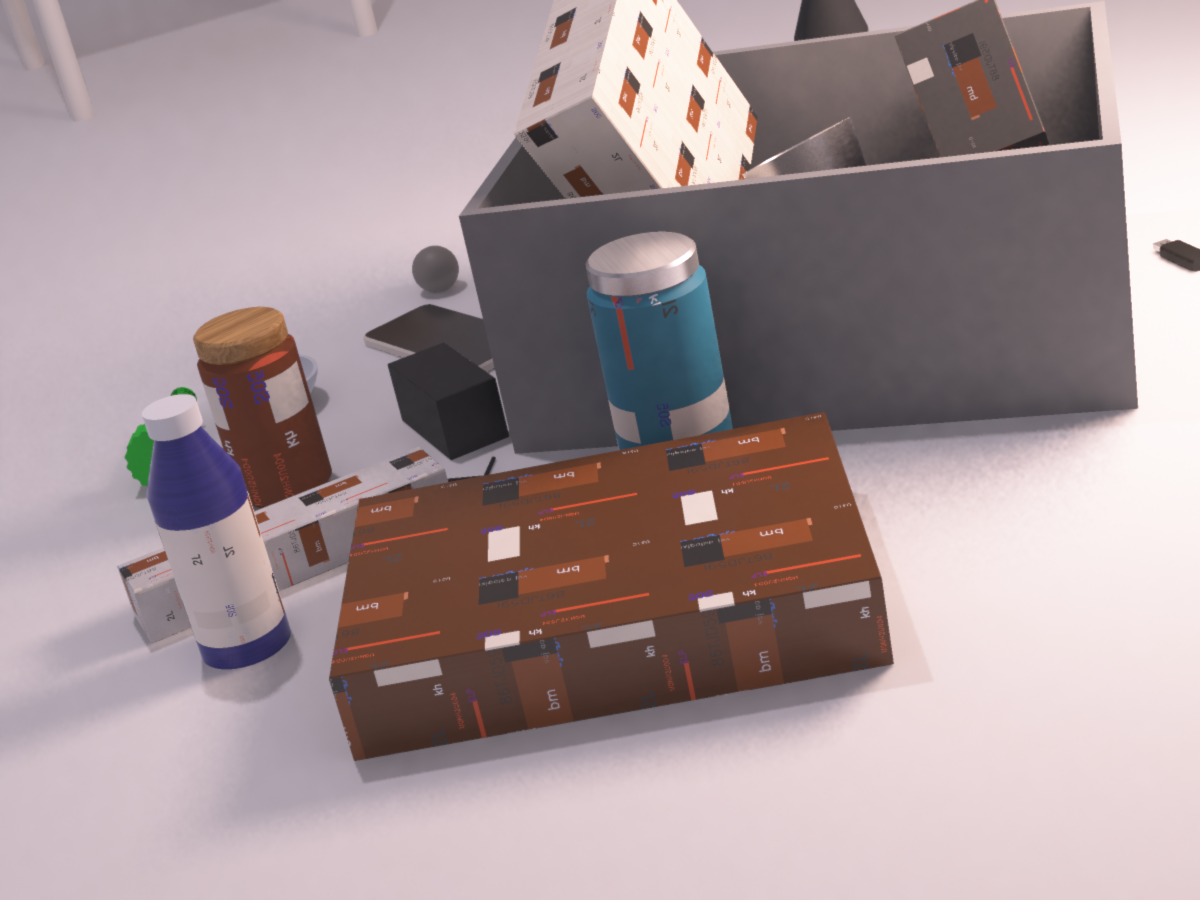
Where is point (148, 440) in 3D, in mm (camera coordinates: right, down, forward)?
(-309, -7, 1260)

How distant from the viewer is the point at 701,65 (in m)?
1.297

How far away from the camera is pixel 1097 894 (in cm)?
76.1

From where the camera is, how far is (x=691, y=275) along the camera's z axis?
1.069 meters

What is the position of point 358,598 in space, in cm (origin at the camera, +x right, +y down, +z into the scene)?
(-13.0, 8.0, 98.7)

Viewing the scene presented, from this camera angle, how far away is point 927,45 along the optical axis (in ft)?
3.818

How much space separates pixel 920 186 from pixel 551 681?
377mm

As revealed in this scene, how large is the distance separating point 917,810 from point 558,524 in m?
0.279

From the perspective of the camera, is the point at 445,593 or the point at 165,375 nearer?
the point at 445,593

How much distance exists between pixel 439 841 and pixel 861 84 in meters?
0.715

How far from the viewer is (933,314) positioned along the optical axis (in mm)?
1118

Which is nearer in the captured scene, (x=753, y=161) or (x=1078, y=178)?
(x=1078, y=178)

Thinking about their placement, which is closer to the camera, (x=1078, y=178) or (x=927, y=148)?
(x=1078, y=178)

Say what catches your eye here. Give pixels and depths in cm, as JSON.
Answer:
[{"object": "box", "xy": [604, 588], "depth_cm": 94.8}]

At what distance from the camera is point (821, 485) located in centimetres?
100.1

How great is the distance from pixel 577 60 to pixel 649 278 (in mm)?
204

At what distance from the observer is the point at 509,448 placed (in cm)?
123.5

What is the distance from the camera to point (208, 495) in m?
1.003
